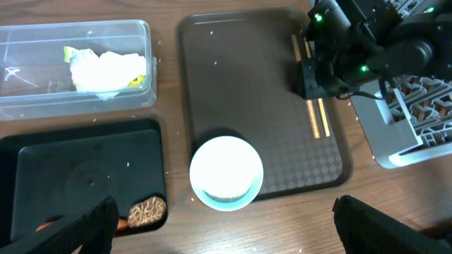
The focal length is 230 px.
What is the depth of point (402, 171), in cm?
44.7
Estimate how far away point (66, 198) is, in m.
0.390
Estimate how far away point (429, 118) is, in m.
0.464
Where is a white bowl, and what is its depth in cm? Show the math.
Pixel: (227, 168)
Opposite edges: (226, 136), (226, 210)
Apparent size = 210 - 136 = 74 px
Real size ≈ 12.1 cm
Depth = focal length * real size / apparent size = 230 * 12.1 / 74 = 37.6 cm
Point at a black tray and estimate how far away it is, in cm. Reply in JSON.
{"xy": [237, 56], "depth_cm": 49.4}
